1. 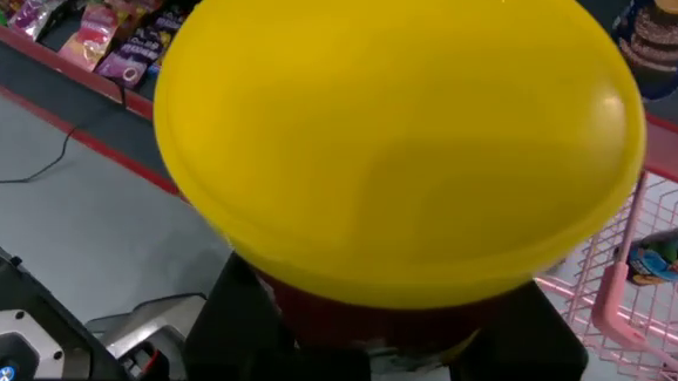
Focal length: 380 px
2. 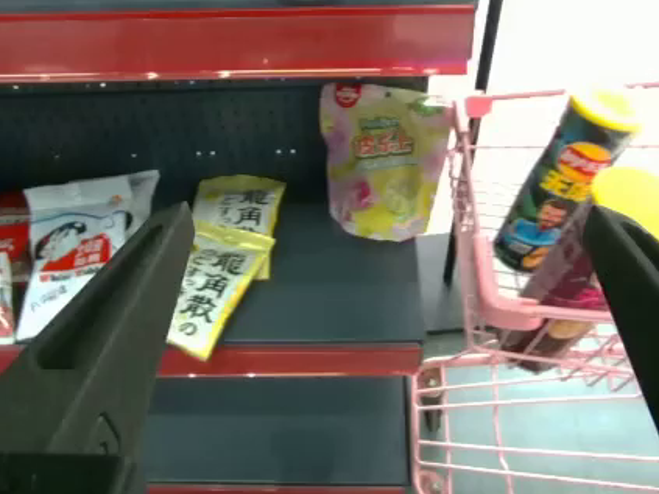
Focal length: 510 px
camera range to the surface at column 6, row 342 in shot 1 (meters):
0.35
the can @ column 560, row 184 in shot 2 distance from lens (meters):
0.47
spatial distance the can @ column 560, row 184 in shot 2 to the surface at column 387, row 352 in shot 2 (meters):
0.28
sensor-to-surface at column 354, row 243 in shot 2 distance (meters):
0.72
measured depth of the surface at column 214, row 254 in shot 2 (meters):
0.69
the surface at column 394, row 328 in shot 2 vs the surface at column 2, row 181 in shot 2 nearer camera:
surface at column 394, row 328 in shot 2
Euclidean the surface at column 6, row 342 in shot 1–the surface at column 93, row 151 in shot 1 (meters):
1.11
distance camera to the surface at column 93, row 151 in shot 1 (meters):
1.28
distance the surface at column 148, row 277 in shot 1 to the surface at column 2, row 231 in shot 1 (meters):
0.52
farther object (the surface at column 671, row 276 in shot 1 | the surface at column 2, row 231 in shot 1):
surface at column 2, row 231 in shot 1
